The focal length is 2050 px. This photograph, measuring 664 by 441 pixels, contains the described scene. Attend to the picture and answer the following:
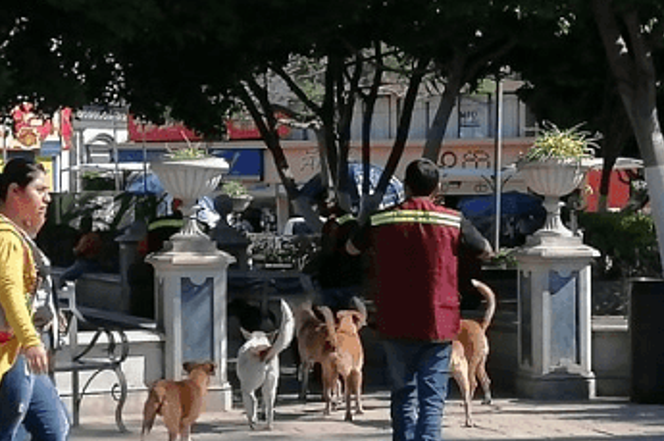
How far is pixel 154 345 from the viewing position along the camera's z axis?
14.1m

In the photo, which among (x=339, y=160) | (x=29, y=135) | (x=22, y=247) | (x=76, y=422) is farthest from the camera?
(x=29, y=135)

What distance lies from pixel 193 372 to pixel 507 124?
66.0m

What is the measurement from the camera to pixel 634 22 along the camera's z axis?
19.1 m

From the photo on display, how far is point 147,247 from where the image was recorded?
1731cm

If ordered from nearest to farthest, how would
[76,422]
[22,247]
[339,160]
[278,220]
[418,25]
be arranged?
[22,247]
[76,422]
[418,25]
[339,160]
[278,220]

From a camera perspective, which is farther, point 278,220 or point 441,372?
point 278,220

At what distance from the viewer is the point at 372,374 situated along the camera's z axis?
16.8 m

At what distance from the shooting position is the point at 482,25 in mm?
21731

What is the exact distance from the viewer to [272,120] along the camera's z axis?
3028 centimetres

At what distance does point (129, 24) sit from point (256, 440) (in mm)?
6243

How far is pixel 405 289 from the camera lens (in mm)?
9937

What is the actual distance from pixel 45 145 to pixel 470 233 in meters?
44.5

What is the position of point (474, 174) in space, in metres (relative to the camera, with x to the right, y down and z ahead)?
(5.08, -1.65, 73.46)

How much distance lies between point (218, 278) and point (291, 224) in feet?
82.6

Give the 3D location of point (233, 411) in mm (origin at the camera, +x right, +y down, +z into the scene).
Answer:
(-679, 1318, 14171)

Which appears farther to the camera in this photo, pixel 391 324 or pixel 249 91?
pixel 249 91

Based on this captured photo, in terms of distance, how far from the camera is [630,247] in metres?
20.8

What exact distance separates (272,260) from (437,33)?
741 centimetres

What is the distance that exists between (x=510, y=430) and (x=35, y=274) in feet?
17.2

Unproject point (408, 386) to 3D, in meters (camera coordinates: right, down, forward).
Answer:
(0.38, 0.81, 10.00)

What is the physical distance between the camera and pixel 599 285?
1920cm

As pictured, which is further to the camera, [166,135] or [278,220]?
[166,135]
